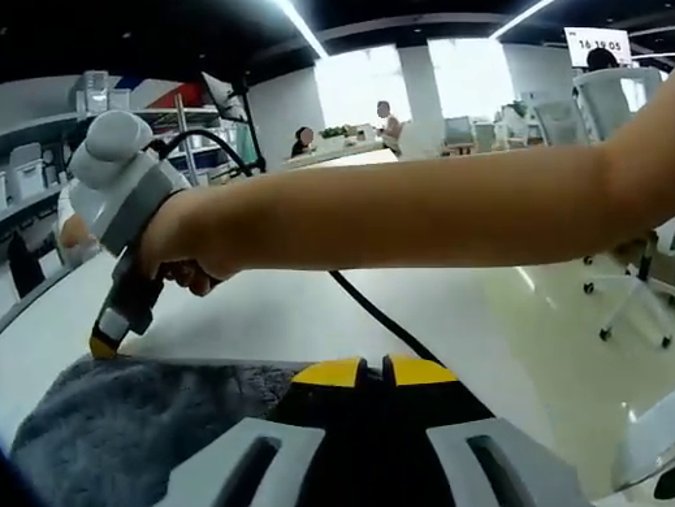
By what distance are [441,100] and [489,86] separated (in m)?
1.121

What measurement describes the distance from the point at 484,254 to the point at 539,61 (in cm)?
683.6

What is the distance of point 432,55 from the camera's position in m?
4.125

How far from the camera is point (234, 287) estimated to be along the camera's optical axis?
0.842 feet

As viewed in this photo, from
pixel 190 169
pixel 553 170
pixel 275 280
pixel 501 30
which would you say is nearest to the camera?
pixel 553 170

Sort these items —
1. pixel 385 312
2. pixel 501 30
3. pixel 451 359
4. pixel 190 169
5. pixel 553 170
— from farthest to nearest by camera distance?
pixel 501 30
pixel 190 169
pixel 385 312
pixel 451 359
pixel 553 170

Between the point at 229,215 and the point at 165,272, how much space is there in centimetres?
8.8

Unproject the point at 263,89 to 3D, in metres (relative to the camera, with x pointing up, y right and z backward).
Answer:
(3.205, -1.576, -4.698)

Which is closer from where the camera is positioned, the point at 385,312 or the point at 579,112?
the point at 385,312

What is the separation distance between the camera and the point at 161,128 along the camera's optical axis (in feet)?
9.361

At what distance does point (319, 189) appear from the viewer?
0.118 metres

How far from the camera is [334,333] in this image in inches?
6.46

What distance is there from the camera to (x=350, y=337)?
15.8cm

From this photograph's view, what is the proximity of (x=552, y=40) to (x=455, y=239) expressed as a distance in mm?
7327

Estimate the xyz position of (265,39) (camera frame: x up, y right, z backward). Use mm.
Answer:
(3256, -1243, -3276)

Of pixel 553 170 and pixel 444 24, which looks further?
pixel 444 24

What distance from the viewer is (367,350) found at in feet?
0.472

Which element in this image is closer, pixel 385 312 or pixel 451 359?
pixel 451 359

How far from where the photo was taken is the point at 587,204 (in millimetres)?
89

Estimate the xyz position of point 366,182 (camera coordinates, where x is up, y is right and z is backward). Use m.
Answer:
(0.030, 0.012, -0.116)

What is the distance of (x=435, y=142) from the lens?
15.520 ft

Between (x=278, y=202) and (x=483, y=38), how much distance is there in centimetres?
639.3

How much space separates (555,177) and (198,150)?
3.819 m
